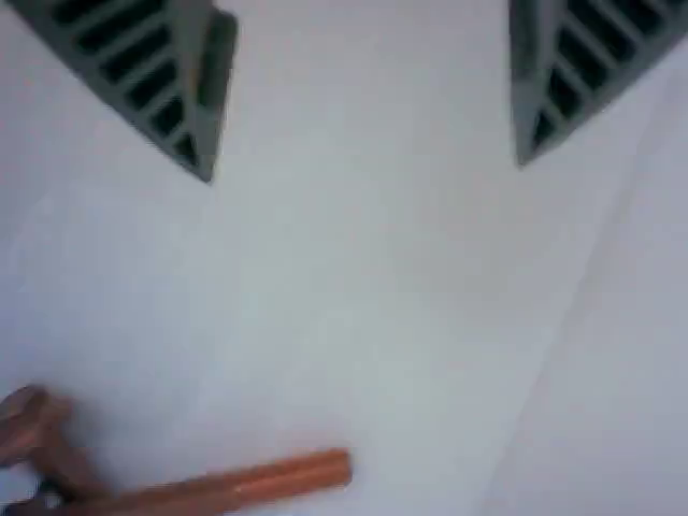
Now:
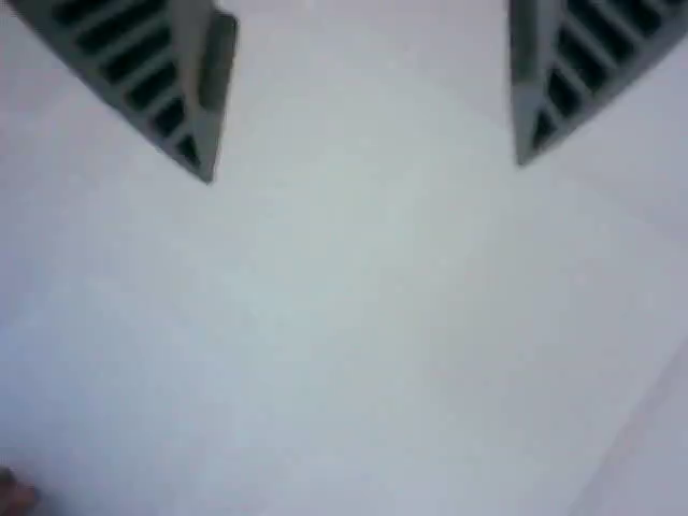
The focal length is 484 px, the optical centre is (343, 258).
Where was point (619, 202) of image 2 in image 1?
[612, 225]
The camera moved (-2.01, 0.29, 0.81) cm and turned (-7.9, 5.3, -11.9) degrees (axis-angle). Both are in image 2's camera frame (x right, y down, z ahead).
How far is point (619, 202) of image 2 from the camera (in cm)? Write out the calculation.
Match in image 1: (612, 225)
Lens distortion: small
Without the rotation = (612, 225) rotated by (7.9, -5.3, 11.9) degrees = (567, 211)
Disparity in x = 567 - 619 = -52 px
Pixels from centre = 567 - 343 = 224 px
Depth = (focal length * move right - pixels from centre * move ahead) / disparity = (484 * (-2.01) - 224 * 0.81) / (-52) = (-972.84 - 181.44) / (-52) = -1154.28 / (-52) = 22.2 cm
